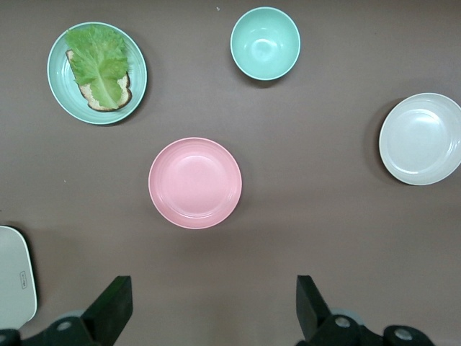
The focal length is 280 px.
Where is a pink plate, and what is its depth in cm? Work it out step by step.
Location: (194, 182)
Edges: (148, 183), (241, 183)
Size in the image = 241 - 148 = 93 px
Physical size: about 19.8 cm
Depth = focal length * physical size / size in the image = 280 * 19.8 / 93 = 59.6 cm
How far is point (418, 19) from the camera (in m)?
0.578
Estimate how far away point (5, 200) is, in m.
0.617
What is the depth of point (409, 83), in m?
0.595
